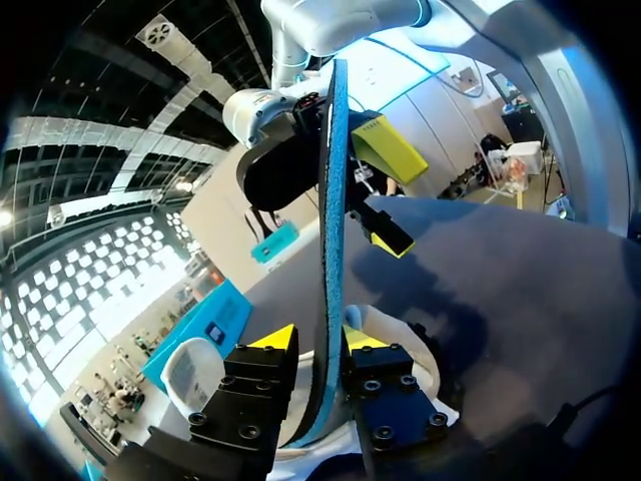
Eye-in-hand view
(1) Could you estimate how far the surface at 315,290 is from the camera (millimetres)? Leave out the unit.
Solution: 497
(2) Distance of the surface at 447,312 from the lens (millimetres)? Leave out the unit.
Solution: 197
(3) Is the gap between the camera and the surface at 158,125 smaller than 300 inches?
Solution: yes
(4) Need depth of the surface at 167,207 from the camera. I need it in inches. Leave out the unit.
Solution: 226.9
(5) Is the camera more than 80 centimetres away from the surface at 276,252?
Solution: yes
